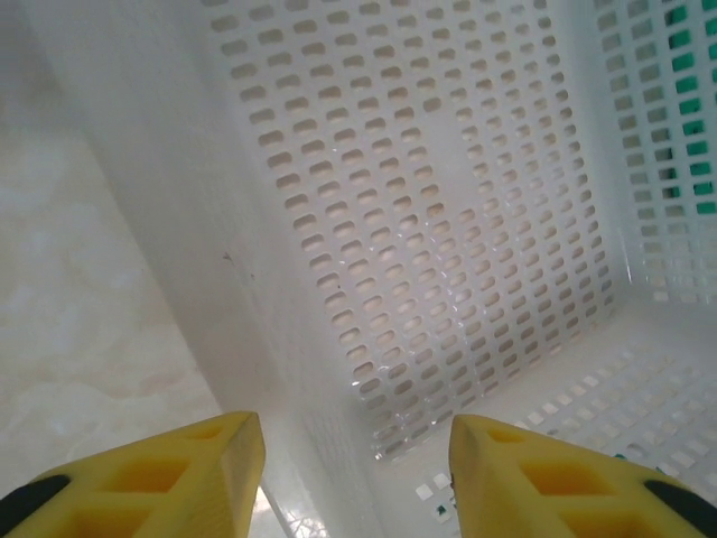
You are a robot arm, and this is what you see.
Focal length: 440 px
**Question:** How far is the surface at (462, 420) from where the picture was taken? I need it in cm. Roughly is fine.
**Answer:** 9

**Question:** nearer the camera? the surface at (247, 288) or the surface at (93, 491)
**Answer:** surface at (93, 491)

**Question:** Given the surface at (356, 103) and the surface at (111, 479), return the one closer to the camera.
**Answer:** surface at (111, 479)

**Question:** Tell me how far into the scene the surface at (224, 243) sits, measured from the camera. I need it in cm. Roughly is fine.
**Answer:** 18

**Question:** the depth at the surface at (598, 177)? I need it in cm. Roughly is fine.
**Answer:** 25

